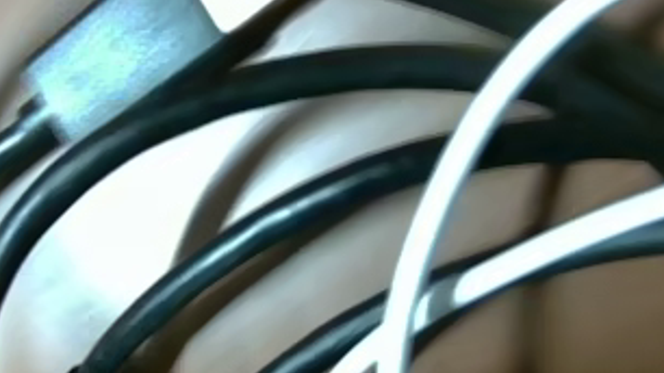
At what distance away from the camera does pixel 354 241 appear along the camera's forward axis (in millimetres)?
89

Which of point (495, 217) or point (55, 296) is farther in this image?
point (55, 296)

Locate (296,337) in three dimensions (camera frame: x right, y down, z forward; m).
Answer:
(-0.005, 0.020, 0.093)

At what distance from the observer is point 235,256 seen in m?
0.084

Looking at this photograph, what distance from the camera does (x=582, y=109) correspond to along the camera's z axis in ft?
0.246

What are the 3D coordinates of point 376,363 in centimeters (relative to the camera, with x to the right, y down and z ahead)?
(0.5, 2.1, 8.4)

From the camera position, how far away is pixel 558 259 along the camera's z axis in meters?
0.076

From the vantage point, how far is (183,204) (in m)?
0.096

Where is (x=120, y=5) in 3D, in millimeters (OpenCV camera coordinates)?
(-27, -23, 91)

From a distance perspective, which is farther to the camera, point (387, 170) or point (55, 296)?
point (55, 296)

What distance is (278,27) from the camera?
0.293 feet

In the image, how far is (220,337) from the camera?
3.83 inches

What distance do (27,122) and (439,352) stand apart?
0.215 ft

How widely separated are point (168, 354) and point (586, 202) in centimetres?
6.0

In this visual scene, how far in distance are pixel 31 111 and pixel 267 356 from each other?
1.92 inches

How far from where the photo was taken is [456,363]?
0.289 feet

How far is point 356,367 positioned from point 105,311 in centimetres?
4.1

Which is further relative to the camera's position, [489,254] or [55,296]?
[55,296]

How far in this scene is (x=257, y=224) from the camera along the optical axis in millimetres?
82

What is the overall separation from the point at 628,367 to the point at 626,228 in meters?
0.019
